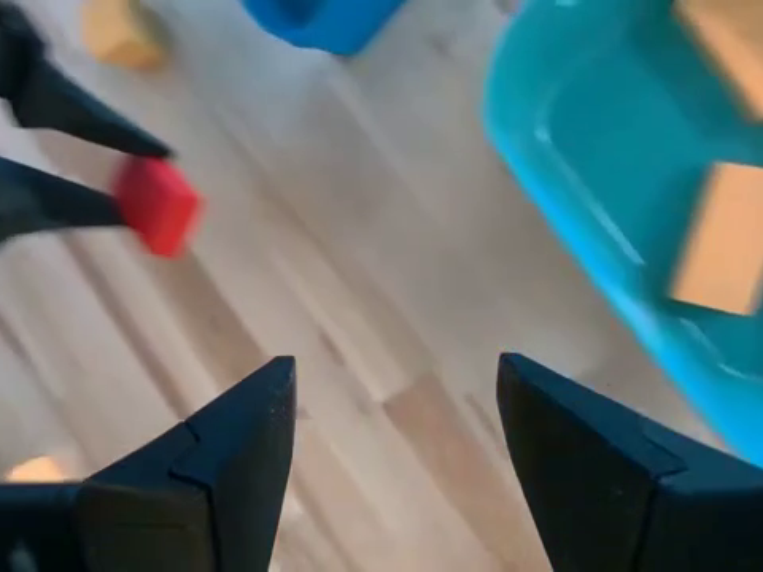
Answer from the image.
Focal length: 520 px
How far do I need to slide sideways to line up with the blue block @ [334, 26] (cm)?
Left by 2.0 cm
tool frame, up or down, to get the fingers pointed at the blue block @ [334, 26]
Up
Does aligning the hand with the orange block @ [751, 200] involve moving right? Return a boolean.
True
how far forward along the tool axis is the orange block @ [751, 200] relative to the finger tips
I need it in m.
0.116 m
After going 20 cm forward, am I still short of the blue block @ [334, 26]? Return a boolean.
False
